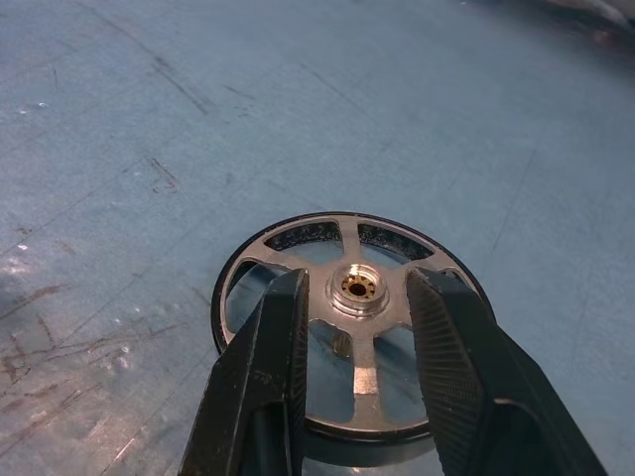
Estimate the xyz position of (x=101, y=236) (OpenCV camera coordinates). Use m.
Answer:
(-0.078, -0.001, 0.143)

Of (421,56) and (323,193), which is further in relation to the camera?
(421,56)

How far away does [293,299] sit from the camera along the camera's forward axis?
3.16 inches

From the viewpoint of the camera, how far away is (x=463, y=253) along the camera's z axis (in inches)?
6.95

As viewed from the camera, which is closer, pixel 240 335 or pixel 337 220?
pixel 240 335

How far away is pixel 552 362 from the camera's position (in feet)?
0.511

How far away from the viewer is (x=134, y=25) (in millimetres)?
210

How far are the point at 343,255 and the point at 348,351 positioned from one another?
0.107 ft

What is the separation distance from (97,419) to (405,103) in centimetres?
20.7

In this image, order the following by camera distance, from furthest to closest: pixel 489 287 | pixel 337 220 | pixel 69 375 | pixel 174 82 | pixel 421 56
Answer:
pixel 421 56
pixel 174 82
pixel 489 287
pixel 337 220
pixel 69 375

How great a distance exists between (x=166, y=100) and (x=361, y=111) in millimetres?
100

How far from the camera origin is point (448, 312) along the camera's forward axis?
7.5 centimetres

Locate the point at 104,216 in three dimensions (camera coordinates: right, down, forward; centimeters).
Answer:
(-7.9, -0.9, 14.8)

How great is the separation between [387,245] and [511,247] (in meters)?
0.072

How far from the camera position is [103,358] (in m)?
0.122

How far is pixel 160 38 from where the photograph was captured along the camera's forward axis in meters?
0.210

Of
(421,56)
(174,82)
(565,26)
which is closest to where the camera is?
(174,82)

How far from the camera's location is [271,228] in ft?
0.498

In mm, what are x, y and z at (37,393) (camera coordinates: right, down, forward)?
(-81, 45, 113)

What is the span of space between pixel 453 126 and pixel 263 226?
132mm

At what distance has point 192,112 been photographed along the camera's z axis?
0.186 metres

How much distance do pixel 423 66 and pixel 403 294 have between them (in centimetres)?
18.9

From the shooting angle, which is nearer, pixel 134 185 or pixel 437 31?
pixel 134 185
